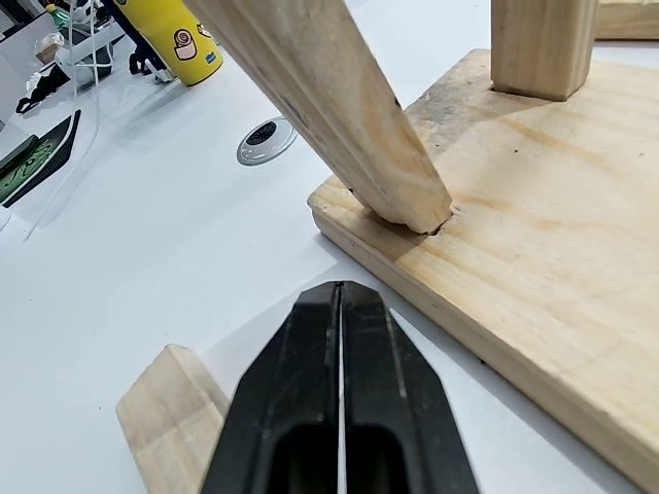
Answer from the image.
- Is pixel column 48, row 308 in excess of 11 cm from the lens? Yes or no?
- Yes
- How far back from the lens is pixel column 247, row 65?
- 8.3 cm
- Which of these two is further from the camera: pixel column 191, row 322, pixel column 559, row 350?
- Pixel column 191, row 322
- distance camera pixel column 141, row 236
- 25.5 cm
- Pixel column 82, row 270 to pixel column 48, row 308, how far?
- 3.7 cm
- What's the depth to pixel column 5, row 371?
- 22.5 cm
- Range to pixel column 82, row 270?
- 26.2 cm
